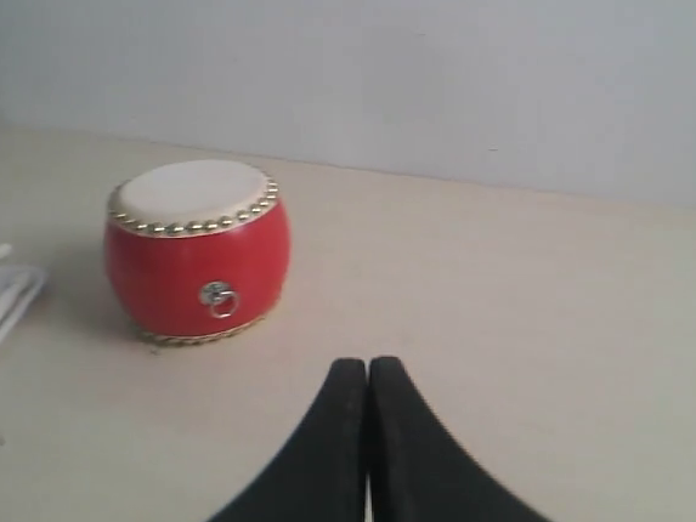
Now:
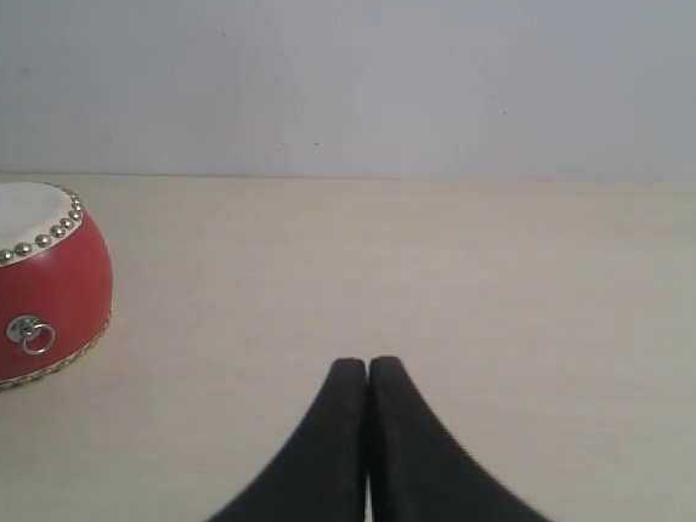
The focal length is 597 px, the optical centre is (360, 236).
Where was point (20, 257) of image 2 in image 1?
[222, 229]
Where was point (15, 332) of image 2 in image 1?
[206, 295]
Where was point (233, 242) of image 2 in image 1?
[398, 241]
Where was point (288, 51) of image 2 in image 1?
[479, 58]
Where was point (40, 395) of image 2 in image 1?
[217, 355]
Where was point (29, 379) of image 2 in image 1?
[209, 339]
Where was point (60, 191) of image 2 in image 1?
[259, 172]
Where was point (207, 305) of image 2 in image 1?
[368, 298]
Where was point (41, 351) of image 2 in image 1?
[225, 316]
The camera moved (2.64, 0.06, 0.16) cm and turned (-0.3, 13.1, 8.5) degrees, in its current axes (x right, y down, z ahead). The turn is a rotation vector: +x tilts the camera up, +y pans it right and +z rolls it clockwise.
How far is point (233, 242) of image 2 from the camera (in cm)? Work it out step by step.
In image 1: (398, 241)
Lens distortion: small
Corrected for the turn = (398, 241) rotated by (0.3, -13.1, -8.5) degrees = (261, 242)
Parallax in x = 261 - 233 = 28 px
Pixels from centre = 261 - 360 = -99 px
Depth = (focal length × move right - pixels from centre × move ahead) / parallax = (597 × 2.64 - (-99) × 0.16) / 28 = (1576.08 - (-15.84)) / 28 = 1591.92 / 28 = 56.9 cm
